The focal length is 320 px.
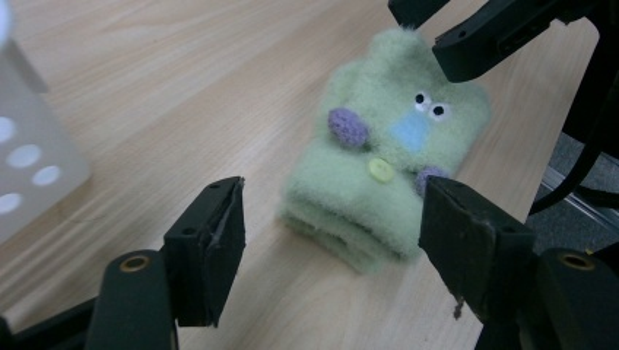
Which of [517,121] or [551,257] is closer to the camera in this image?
[551,257]

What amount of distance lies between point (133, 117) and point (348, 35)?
0.153 meters

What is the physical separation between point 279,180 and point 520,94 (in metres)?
0.201

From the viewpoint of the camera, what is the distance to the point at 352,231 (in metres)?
0.123

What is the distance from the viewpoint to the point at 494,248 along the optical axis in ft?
0.209

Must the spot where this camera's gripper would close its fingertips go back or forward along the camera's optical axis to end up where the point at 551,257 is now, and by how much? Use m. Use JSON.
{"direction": "back", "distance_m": 0.052}

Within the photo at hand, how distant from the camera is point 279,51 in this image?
20.6 centimetres

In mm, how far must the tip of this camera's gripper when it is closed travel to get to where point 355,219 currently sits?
11

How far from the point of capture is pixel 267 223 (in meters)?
0.150

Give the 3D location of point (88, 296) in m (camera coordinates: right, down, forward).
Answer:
(-0.086, 0.047, 0.122)

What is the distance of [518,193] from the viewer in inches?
7.57

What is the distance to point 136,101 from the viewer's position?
0.167 meters

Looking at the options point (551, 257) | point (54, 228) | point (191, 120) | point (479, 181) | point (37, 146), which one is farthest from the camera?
point (479, 181)

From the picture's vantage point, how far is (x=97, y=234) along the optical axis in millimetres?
133

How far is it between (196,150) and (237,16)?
109 millimetres

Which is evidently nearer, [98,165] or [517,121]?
[98,165]

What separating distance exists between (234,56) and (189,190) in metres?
0.093

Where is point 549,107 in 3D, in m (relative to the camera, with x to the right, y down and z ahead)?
(0.182, -0.052, 0.238)

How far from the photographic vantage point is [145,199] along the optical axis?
14.4 centimetres

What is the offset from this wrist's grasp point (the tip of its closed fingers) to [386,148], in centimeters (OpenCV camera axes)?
(2.4, -1.9, 2.4)

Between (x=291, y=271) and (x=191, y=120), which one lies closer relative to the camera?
(x=291, y=271)

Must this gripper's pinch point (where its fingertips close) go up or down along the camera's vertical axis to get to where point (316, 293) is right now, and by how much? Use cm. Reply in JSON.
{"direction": "down", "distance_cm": 4.5}

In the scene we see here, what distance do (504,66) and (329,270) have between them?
222 mm

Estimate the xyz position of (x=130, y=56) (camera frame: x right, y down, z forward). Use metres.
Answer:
(-0.102, -0.068, 0.179)

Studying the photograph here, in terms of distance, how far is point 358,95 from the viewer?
0.475 feet

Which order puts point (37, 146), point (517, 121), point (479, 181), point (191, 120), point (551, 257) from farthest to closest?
point (517, 121)
point (479, 181)
point (191, 120)
point (37, 146)
point (551, 257)

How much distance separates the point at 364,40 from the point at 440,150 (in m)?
0.124
